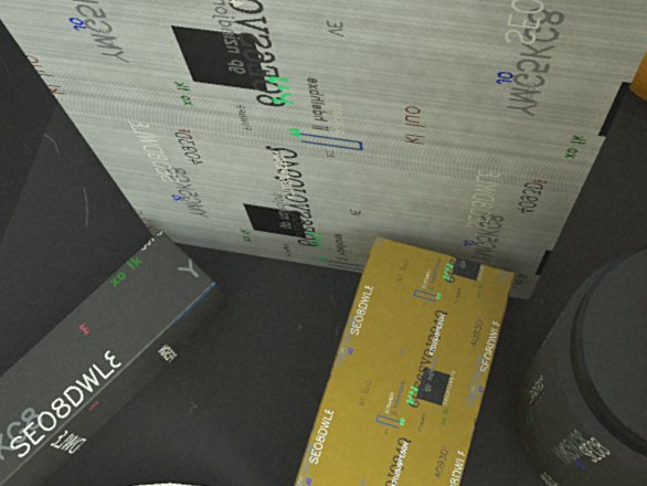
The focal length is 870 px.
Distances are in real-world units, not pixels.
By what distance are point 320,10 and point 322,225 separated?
0.174 m

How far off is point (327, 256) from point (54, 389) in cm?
15.4

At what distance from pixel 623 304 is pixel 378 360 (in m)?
0.116

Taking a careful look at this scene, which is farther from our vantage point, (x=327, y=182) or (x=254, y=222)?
(x=254, y=222)

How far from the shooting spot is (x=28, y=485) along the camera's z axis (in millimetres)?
438

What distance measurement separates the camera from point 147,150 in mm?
382

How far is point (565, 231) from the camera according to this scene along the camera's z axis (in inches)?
18.85

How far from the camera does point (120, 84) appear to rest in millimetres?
329

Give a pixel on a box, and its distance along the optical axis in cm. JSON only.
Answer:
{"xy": [402, 401], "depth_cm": 37.7}

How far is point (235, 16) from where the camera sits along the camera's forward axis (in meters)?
0.272

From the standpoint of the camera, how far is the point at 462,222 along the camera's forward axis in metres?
0.387

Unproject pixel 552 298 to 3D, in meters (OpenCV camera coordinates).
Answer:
(0.122, 0.030, 0.466)

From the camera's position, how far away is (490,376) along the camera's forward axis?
0.453 metres

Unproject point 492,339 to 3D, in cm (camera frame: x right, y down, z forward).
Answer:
(7.5, 4.3, 38.4)

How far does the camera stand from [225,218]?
0.441m

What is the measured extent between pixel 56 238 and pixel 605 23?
35.3cm
